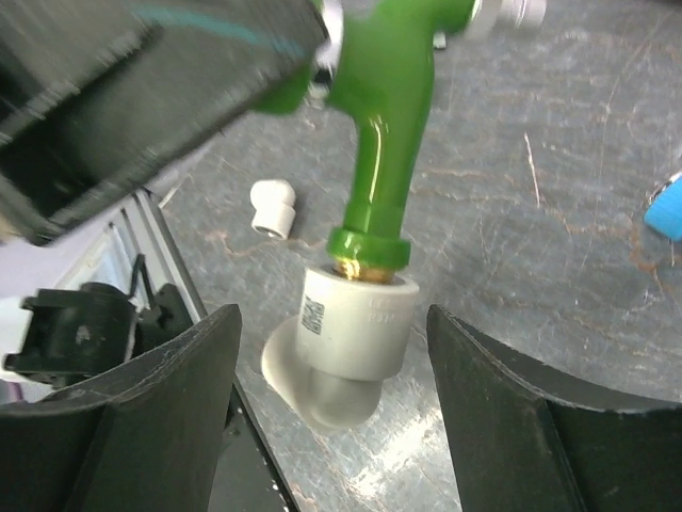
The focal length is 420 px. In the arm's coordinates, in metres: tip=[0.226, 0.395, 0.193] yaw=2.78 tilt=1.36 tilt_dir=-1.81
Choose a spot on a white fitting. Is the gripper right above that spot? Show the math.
White fitting: at (273, 196)
Spot straight below the gripper: (333, 315)
Gap right in the image ≈ -0.154 m
Gap up in the image ≈ 0.193 m
Image right, in the arm's axes = (cos(yaw), sin(yaw)) = (cos(2.78), sin(2.78)) = (-0.935, 0.354)
Image up, in the arm's axes = (-sin(yaw), cos(yaw)) = (-0.354, -0.935)
Move = gap right * image right + gap up * image up = -0.154 * (-0.935, 0.354) + 0.193 * (-0.354, -0.935) = (0.076, -0.235) m
Goal = tip + move = (0.226, 0.395) + (0.076, -0.235) = (0.302, 0.160) m
Distance to move = sqrt(0.076^2 + (-0.235)^2) = 0.247 m
Lined up (within 0.02 m)? 0.247 >= 0.02, so no
